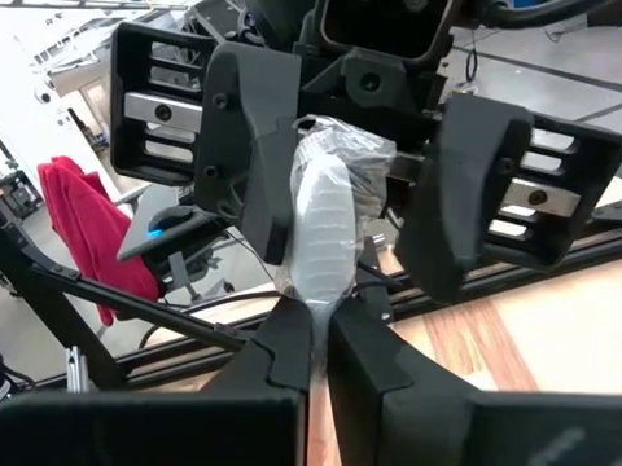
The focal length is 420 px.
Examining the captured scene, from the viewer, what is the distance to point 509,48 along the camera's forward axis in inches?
184.39

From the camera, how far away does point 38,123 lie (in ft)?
12.327

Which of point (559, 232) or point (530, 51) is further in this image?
point (530, 51)

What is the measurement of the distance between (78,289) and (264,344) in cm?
53.5

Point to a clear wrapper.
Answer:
(323, 221)

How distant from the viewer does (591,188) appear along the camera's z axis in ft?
0.535

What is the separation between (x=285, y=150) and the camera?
0.362 feet

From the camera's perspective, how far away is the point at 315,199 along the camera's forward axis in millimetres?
85

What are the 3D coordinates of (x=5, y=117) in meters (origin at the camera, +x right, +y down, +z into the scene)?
(-2.786, -1.060, 3.588)

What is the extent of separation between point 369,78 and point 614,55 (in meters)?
4.233

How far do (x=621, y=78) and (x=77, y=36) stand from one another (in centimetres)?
494.6

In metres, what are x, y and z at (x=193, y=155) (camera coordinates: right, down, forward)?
(-0.049, -0.032, 0.170)

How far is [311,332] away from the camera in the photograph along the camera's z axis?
0.081 meters

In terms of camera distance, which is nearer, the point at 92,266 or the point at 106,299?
the point at 106,299

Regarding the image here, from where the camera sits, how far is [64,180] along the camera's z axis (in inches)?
58.99

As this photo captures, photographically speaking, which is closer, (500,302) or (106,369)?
(500,302)

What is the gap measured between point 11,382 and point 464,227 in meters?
0.827

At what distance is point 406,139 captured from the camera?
16.1cm
